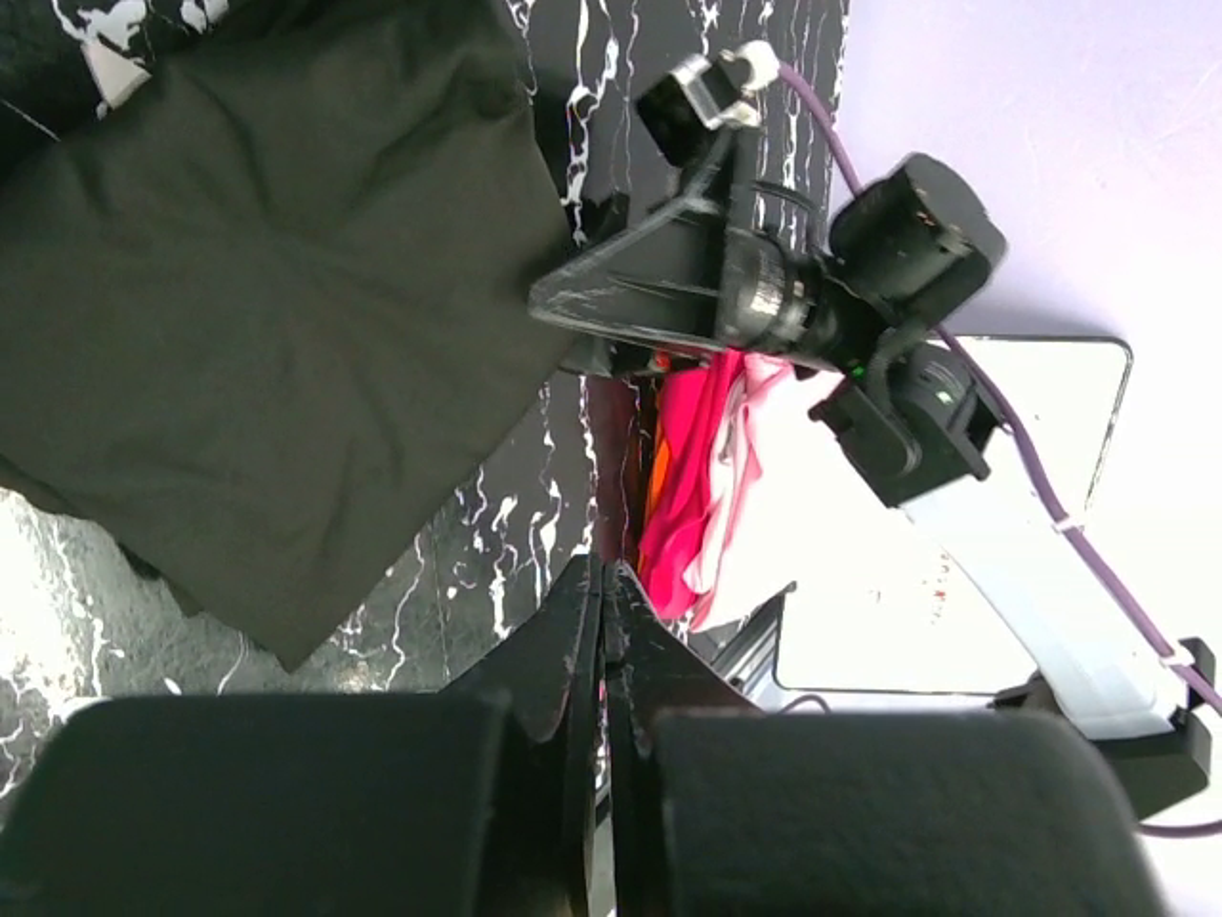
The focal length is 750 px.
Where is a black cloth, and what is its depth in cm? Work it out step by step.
Position in the image: (270, 339)
Edges: (105, 120), (486, 454)
Size in pixels = √((486 - 105)² + (454 - 120)²) = 507 px
True size ≈ 18.5 cm
Distance = focal length · true size / size in pixels = 750 · 18.5 / 507 = 27.4 cm
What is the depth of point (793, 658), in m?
0.843
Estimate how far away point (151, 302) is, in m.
0.211
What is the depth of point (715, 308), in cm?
32.5
